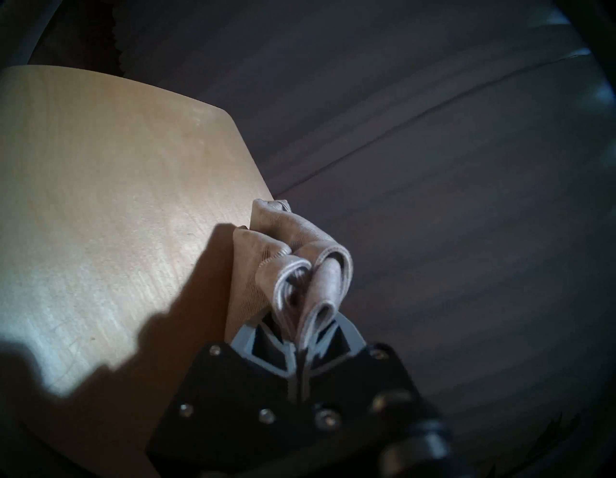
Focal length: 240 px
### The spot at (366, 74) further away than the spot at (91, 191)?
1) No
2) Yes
2

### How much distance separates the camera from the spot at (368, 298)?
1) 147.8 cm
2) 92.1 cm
2

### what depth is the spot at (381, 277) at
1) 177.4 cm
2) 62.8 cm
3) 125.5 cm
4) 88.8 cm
4

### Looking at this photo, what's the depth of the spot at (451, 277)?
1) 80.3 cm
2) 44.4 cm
1

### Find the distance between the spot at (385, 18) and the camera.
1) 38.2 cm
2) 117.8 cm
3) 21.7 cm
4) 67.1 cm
4

